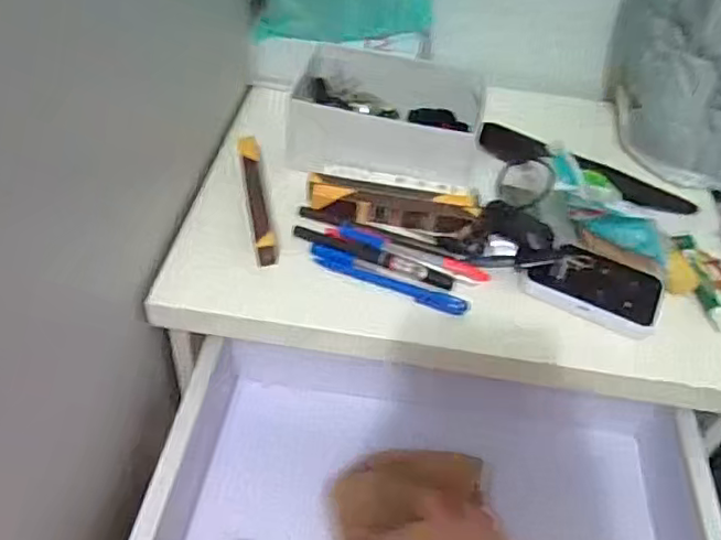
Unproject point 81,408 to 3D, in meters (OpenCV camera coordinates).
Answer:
(-0.206, 0.102, 0.486)

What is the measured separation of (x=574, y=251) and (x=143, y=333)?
355 mm

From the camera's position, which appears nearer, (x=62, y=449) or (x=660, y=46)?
(x=62, y=449)

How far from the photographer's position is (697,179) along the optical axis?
643 mm

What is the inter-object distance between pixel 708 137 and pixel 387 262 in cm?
35.6

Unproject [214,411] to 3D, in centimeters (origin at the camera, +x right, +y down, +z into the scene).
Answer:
(-13.4, 13.0, 60.3)

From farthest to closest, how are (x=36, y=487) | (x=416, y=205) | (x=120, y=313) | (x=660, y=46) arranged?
1. (x=660, y=46)
2. (x=416, y=205)
3. (x=120, y=313)
4. (x=36, y=487)

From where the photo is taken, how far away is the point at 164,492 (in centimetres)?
47.1

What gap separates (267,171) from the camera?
586 millimetres

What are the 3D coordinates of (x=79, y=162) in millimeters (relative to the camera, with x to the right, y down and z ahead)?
(-207, -79, 487)

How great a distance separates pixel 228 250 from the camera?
52.5cm

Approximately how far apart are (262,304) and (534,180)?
0.26m

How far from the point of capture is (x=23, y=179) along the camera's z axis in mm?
449

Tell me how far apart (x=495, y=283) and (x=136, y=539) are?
31.9cm

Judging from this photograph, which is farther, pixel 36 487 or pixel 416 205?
pixel 416 205

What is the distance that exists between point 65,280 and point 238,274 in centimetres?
12.5

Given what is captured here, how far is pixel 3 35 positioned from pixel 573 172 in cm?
44.4

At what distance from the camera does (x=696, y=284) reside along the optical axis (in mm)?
532

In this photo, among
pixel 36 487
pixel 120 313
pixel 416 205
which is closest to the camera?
pixel 36 487

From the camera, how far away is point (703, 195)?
2.061 feet

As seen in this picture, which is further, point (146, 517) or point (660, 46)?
point (660, 46)

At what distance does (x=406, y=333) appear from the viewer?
1.660ft

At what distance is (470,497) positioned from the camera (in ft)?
1.54
